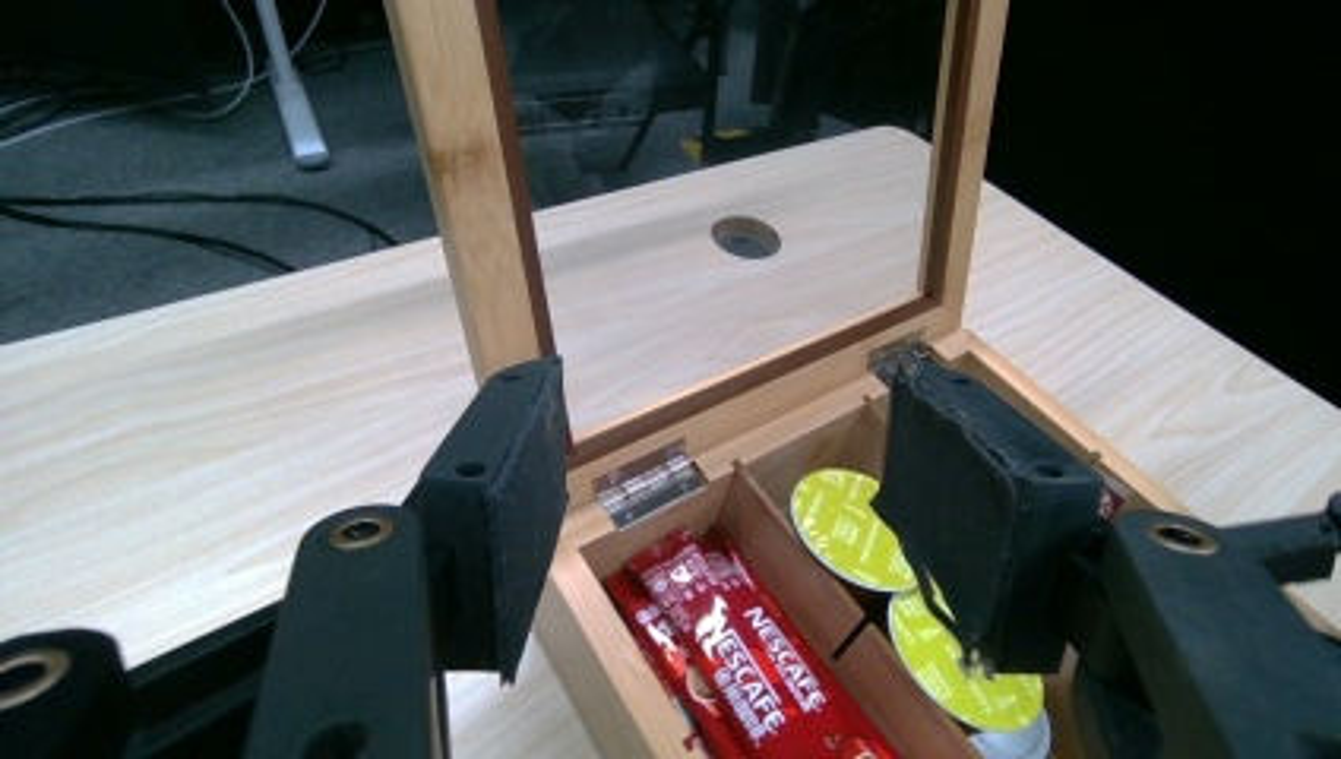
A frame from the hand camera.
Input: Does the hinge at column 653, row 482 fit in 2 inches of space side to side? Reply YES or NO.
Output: YES.
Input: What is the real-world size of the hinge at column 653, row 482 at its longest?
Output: 1.4 inches.
